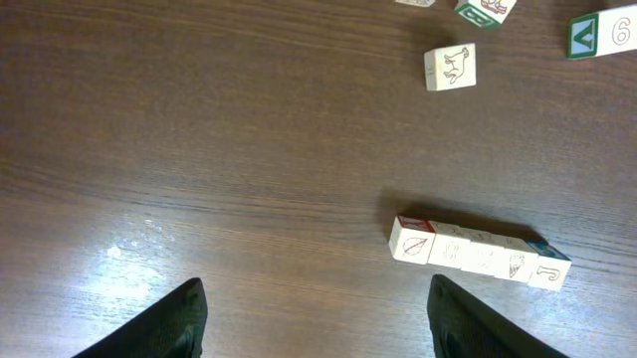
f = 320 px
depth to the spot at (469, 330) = 0.070 m
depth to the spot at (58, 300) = 0.354 m
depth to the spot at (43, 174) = 0.313 m
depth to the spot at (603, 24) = 0.226 m
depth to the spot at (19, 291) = 0.353 m
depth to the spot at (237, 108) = 0.286 m
